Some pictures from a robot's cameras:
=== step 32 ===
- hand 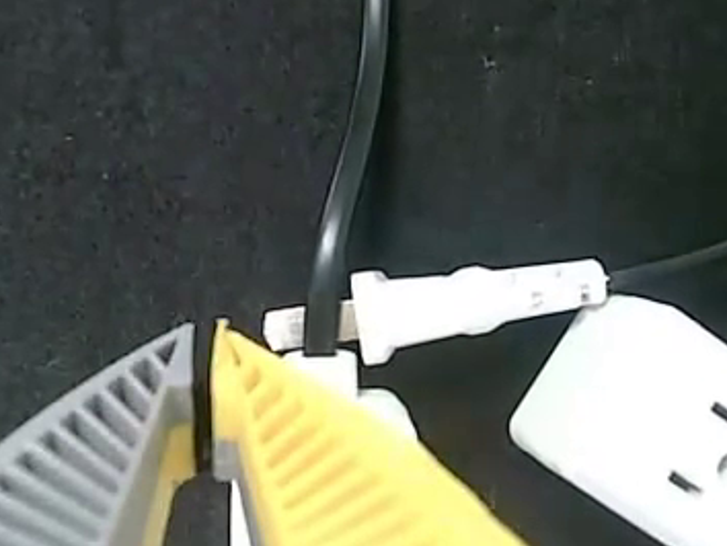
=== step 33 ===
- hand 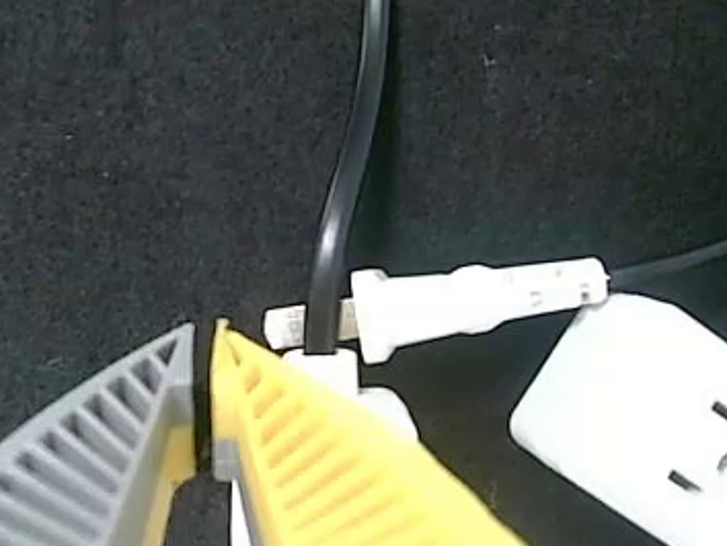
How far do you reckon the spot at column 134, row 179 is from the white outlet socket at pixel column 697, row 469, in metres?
0.098 meters.

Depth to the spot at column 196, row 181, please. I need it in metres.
0.159 meters.

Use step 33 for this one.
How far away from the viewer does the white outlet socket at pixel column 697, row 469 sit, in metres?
0.144 meters.

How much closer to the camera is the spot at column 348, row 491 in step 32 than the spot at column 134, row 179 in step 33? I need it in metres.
0.058 meters.

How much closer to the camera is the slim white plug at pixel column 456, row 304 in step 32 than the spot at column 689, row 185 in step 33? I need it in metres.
0.023 meters.

